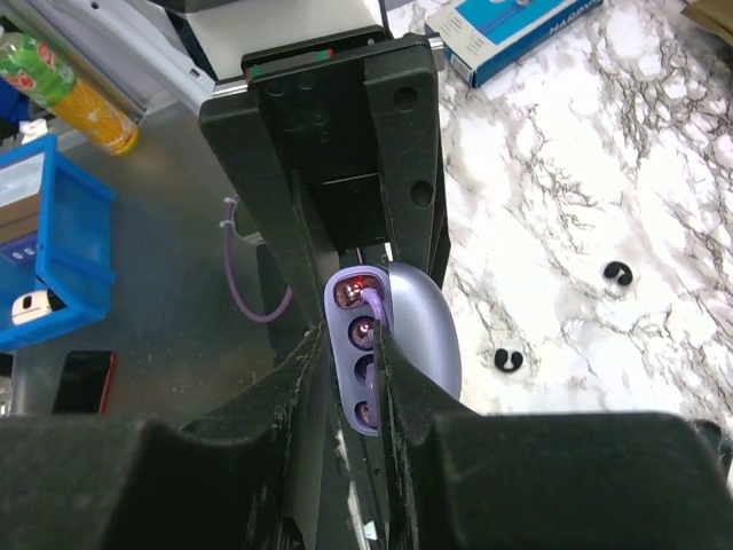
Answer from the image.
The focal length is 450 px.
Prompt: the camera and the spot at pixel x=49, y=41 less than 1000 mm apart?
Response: Yes.

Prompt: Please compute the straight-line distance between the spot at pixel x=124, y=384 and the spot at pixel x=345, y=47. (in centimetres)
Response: 54.1 cm.

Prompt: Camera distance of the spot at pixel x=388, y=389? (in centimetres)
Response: 9.5 cm.

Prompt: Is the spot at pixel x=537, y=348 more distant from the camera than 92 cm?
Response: No.

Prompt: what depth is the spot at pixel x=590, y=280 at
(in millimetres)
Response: 448 mm.

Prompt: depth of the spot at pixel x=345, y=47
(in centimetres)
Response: 15.3 cm.

